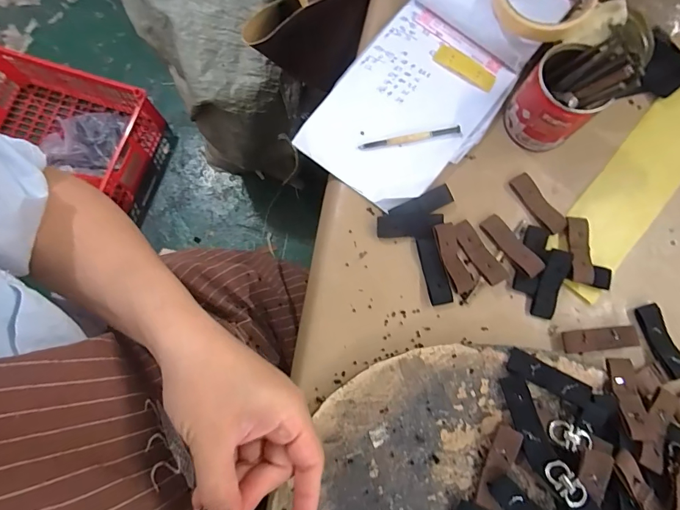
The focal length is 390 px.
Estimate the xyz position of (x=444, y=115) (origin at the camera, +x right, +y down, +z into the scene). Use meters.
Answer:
(0.100, -0.133, 0.374)

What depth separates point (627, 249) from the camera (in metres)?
0.36

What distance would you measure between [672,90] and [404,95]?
271 millimetres

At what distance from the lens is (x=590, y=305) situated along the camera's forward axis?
35.6 centimetres

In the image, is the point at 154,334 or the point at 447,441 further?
the point at 447,441

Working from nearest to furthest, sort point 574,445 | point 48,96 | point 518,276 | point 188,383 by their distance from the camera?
point 188,383 → point 574,445 → point 518,276 → point 48,96

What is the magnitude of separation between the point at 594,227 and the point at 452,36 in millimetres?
231

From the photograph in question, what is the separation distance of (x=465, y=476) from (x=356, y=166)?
278 millimetres

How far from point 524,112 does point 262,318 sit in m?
0.33

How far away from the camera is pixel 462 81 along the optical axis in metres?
0.38

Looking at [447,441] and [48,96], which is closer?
[447,441]

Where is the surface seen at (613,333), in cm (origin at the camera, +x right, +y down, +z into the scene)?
(24.1, 6.9, 34.5)

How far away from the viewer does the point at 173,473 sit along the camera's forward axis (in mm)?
256

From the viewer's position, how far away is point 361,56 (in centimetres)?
38.6

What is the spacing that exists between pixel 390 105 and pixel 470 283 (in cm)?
18.7

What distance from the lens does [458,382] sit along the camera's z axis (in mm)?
322

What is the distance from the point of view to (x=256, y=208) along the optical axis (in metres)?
1.10

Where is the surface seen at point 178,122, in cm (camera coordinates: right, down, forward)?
(-48.5, -39.9, 117.9)

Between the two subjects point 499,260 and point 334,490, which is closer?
point 334,490

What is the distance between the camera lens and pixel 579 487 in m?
0.28

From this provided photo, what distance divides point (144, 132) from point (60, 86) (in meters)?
0.30

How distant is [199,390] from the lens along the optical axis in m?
0.22

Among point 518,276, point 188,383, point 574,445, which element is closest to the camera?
point 188,383
